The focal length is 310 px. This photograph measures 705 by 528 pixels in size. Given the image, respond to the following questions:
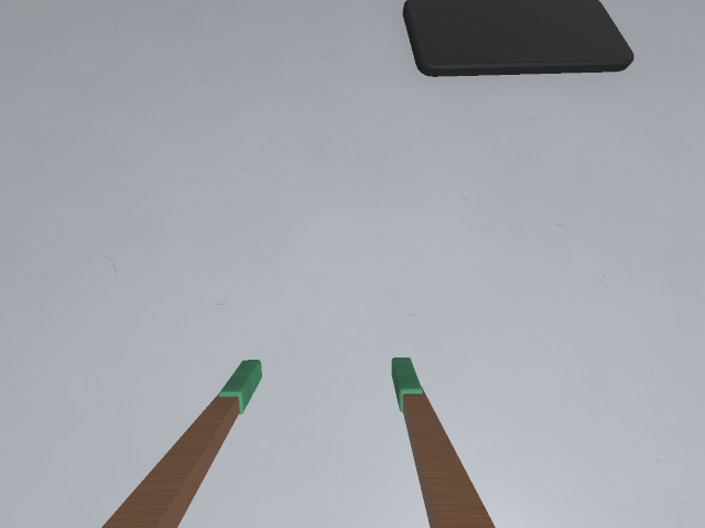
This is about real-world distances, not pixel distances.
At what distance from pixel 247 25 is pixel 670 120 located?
282mm

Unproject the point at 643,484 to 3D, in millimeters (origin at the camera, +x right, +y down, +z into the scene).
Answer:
(114, 87, 121)

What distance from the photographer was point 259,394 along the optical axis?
0.126m

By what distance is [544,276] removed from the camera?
0.152m

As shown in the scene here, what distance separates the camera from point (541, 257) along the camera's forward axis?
156 mm

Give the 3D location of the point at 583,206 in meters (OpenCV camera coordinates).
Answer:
(0.126, -0.032, 0.169)

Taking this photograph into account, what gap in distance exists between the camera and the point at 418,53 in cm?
19.7

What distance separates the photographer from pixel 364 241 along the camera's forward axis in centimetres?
15.4

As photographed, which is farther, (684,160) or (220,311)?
(684,160)

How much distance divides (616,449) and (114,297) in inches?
8.70

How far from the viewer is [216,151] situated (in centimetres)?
16.9

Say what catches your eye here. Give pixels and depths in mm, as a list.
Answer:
- phone [513, 37]: 206 mm

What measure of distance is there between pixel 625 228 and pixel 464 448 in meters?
0.143

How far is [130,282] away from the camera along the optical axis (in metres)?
0.139

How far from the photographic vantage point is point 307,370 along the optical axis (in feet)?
0.426

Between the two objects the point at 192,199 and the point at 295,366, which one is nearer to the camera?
the point at 295,366

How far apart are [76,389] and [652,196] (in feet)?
0.972

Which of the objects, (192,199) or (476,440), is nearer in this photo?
(476,440)
